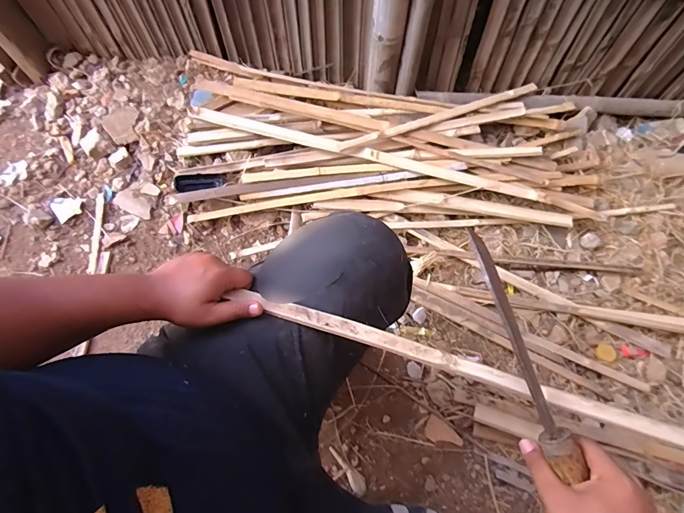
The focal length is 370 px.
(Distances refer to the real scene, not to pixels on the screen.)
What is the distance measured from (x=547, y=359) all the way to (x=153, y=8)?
4.079ft

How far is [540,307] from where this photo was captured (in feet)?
2.73

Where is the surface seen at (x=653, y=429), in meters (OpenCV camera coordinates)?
(0.299, 0.166, 0.356)

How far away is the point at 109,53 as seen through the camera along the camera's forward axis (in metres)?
1.03

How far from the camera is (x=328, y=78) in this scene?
1.02 metres

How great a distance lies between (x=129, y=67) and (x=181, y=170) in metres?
0.37

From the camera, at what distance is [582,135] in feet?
3.29

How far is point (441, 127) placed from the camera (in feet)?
3.04

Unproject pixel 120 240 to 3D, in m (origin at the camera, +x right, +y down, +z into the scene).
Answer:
(-0.537, -0.038, 0.897)

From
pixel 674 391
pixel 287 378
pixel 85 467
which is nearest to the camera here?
pixel 85 467

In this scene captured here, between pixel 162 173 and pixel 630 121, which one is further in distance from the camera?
pixel 630 121

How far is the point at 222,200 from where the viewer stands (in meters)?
0.90

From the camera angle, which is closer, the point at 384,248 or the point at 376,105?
the point at 384,248

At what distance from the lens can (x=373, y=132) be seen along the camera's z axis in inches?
35.67

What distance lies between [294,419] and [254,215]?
57.7cm

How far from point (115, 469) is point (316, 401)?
25.3 cm

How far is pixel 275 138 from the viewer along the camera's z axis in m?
0.93

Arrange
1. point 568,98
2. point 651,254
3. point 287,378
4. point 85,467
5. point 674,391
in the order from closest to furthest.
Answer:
point 85,467 → point 287,378 → point 674,391 → point 651,254 → point 568,98

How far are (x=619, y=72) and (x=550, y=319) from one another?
68.1cm

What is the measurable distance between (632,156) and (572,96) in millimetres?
230

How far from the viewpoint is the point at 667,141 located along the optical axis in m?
1.03

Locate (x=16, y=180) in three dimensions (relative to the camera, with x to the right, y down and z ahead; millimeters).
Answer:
(-843, -197, 959)
